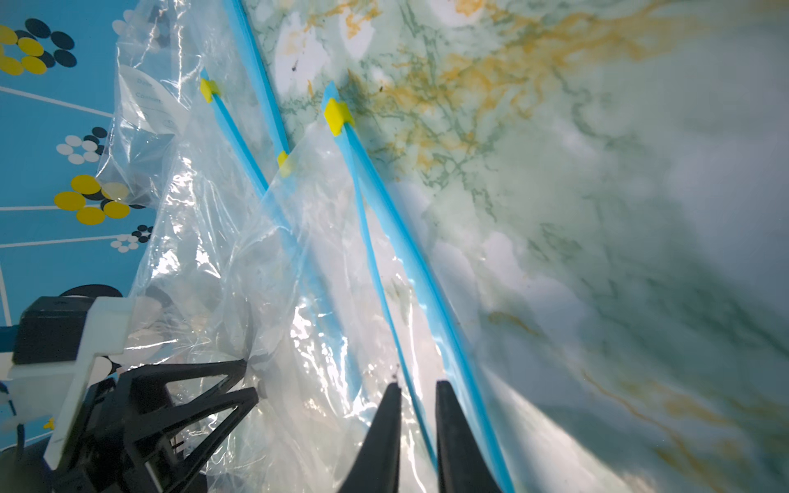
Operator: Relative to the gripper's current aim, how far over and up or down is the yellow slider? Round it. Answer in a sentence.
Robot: To center the yellow slider on the tool axis, the gripper moves 4 cm to the left and 8 cm up.
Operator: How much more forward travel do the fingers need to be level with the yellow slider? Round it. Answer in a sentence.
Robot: Measured along the approach axis, the fingertips are short of the yellow slider by 8 cm.
